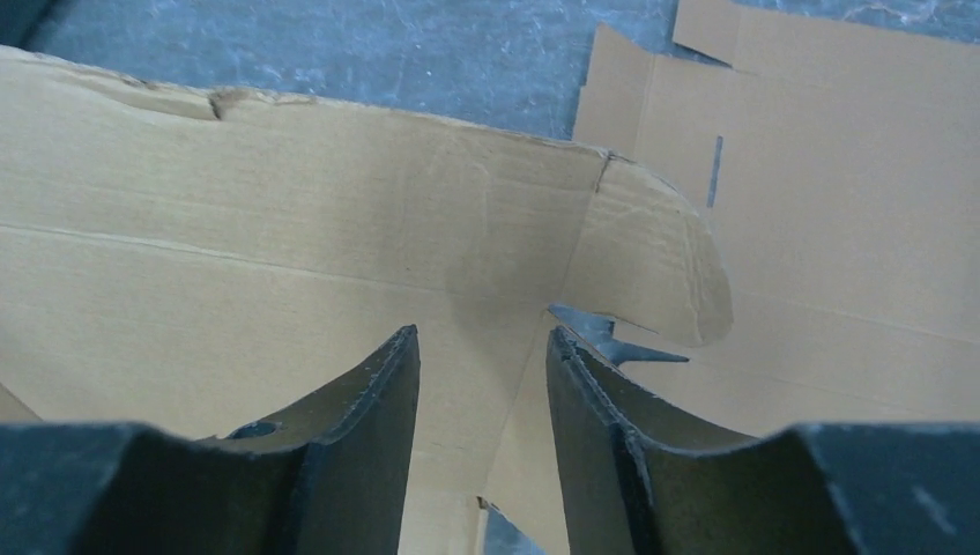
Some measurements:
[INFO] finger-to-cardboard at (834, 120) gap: 39.9cm
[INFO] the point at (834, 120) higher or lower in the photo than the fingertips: higher
